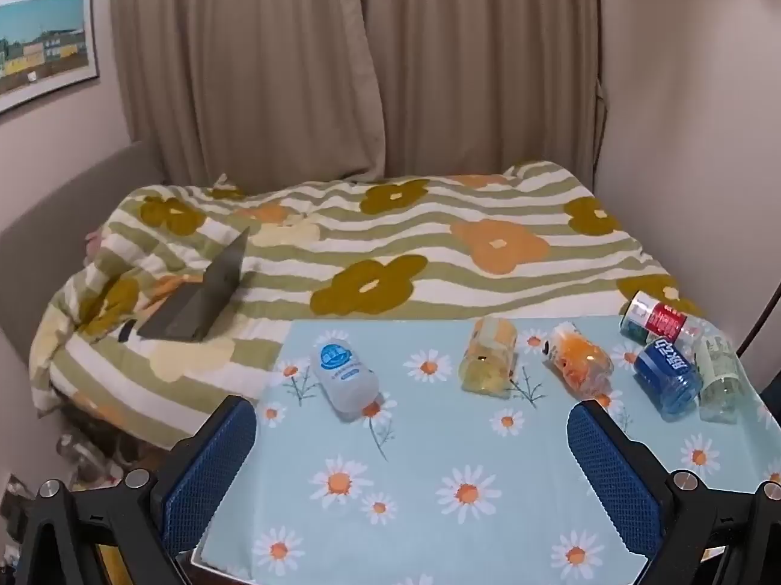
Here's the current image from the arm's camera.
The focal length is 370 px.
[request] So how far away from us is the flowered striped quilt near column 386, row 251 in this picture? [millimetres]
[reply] 1059
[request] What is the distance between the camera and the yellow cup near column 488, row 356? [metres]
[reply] 0.413
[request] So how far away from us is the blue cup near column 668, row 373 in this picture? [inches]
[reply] 14.4
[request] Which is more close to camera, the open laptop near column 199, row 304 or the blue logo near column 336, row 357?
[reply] blue logo
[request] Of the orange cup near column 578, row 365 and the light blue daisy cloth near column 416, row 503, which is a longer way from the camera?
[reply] orange cup
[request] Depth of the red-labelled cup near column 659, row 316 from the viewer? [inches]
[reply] 17.5
